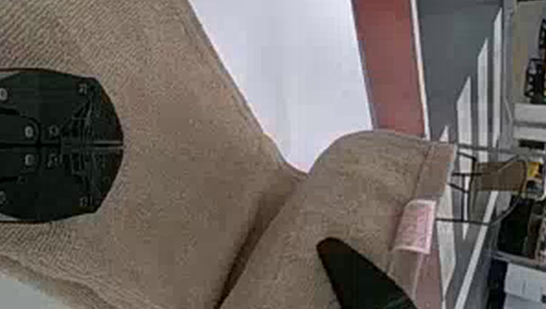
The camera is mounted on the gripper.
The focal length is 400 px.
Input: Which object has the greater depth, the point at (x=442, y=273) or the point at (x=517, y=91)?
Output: the point at (x=517, y=91)
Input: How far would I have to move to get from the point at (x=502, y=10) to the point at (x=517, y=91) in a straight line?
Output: 2.63 metres
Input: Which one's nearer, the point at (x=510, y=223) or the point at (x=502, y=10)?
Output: the point at (x=502, y=10)
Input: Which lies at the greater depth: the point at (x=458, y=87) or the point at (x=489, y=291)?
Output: the point at (x=489, y=291)
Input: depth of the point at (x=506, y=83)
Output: 6.81 metres
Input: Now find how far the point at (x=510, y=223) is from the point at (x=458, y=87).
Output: 5.83 metres
